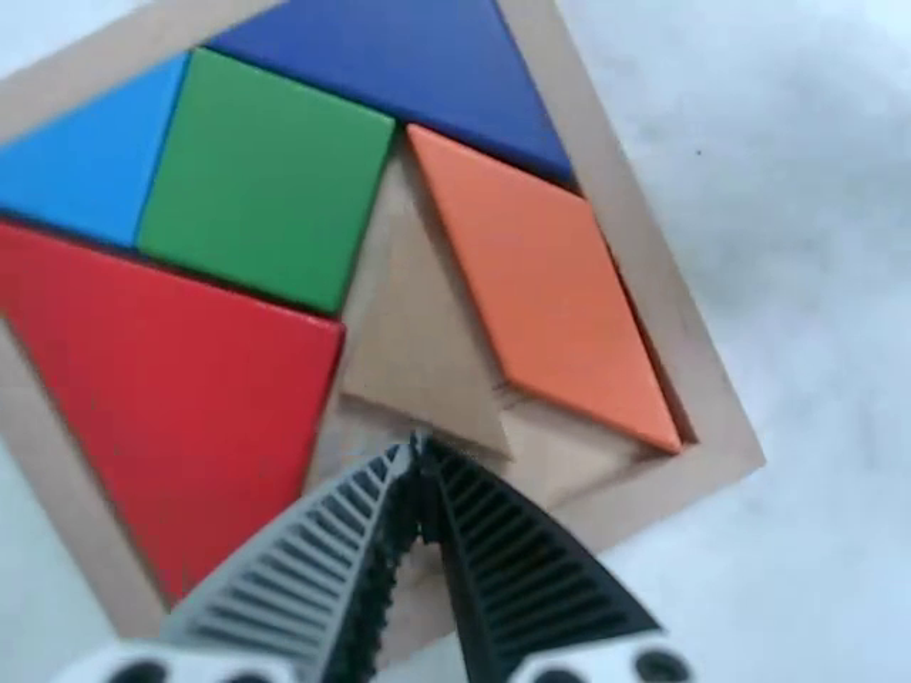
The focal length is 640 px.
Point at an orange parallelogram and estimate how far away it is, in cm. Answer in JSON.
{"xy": [548, 305], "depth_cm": 11.7}
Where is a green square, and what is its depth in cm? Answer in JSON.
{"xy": [264, 177], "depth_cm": 11.3}
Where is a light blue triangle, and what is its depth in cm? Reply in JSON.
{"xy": [71, 158], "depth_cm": 11.0}
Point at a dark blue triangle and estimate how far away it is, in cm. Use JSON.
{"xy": [400, 59], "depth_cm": 11.4}
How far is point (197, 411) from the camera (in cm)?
11.9
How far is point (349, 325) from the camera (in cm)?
11.9
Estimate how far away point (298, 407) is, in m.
0.119
